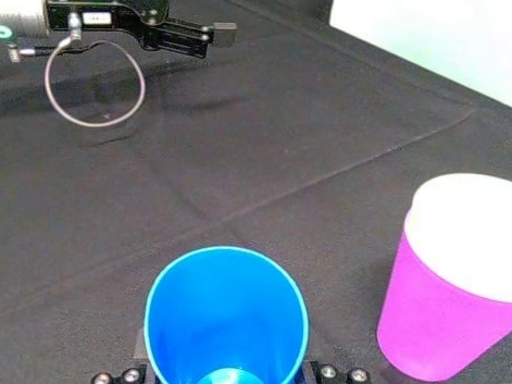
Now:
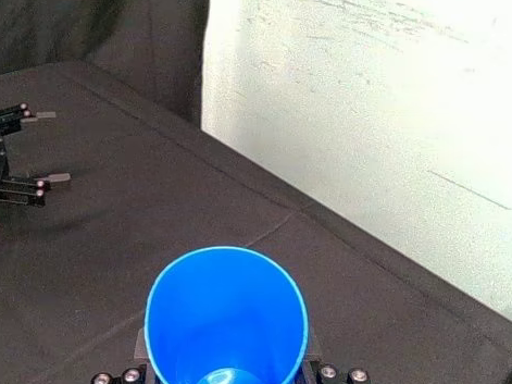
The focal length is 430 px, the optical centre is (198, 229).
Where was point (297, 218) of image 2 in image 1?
[478, 116]
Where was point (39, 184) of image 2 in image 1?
[204, 29]
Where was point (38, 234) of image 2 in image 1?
[181, 110]
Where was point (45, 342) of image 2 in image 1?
[197, 200]
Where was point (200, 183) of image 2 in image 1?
[355, 78]
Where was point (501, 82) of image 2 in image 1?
out of view
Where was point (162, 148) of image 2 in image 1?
[308, 47]
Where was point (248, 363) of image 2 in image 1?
moved
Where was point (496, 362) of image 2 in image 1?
out of view
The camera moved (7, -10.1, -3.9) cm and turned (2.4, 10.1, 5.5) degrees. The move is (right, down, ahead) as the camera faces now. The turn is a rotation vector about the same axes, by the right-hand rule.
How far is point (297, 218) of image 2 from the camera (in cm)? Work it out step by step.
In image 1: (478, 116)
Lens distortion: small
Corrected for the turn = (478, 116) rotated by (-2.4, -10.1, -5.5) degrees = (368, 124)
Shift in y = 124 - 218 = -94 px
Pixels from centre = 124 - 229 = -105 px
Depth = (focal length * move down - pixels from centre * move ahead) / shift = (430 * (-10.1) - (-105) * (-3.9)) / (-94) = (-4343 - 409.5) / (-94) = -4752.5 / (-94) = 50.6 cm
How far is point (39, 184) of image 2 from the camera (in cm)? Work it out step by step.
In image 1: (204, 29)
Lens distortion: small
Corrected for the turn = (204, 29) rotated by (-2.4, -10.1, -5.5) degrees = (110, 51)
Shift in y = 51 - 184 = -133 px
Pixels from centre = 51 - 229 = -178 px
Depth = (focal length * move down - pixels from centre * move ahead) / shift = (430 * (-10.1) - (-178) * (-3.9)) / (-133) = (-4343 - 694.2) / (-133) = -5037.2 / (-133) = 37.9 cm
